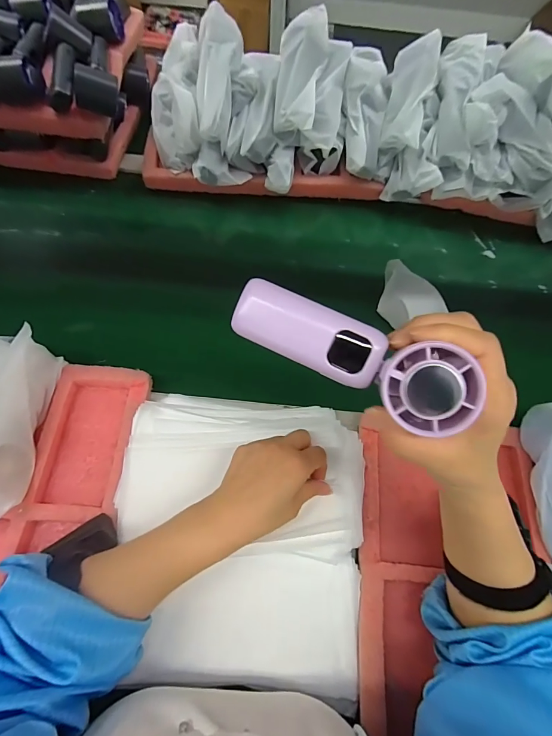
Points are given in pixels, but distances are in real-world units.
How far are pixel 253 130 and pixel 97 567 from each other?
0.606 metres

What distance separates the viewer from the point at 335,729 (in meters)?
0.263

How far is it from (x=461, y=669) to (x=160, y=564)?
24.7cm

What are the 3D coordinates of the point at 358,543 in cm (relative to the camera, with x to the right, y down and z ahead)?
(8.6, 18.4, 37.3)

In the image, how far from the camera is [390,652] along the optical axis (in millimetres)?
344

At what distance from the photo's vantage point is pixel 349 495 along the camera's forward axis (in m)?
0.383

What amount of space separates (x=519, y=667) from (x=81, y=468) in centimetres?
43.0

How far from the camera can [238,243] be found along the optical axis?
2.448ft

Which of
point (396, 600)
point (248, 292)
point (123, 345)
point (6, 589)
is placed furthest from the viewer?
point (123, 345)

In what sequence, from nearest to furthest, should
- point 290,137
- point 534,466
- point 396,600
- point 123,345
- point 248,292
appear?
point 248,292, point 396,600, point 534,466, point 123,345, point 290,137

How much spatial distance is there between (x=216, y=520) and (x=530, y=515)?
1.144 ft

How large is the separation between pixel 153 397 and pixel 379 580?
13.07 inches

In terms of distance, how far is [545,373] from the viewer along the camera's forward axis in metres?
0.707

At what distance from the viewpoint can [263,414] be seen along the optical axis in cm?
43.6

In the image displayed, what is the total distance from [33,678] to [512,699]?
1.073 feet

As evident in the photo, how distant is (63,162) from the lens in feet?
2.003

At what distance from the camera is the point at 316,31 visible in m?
0.539

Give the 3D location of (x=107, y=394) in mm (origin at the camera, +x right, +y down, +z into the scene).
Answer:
(-205, 32, 436)

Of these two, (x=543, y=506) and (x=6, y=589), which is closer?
(x=6, y=589)

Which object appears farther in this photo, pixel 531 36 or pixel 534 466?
pixel 531 36

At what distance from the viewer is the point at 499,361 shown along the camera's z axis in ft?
0.672

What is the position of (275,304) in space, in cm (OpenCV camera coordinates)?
(0.0, -4.0, 22.5)
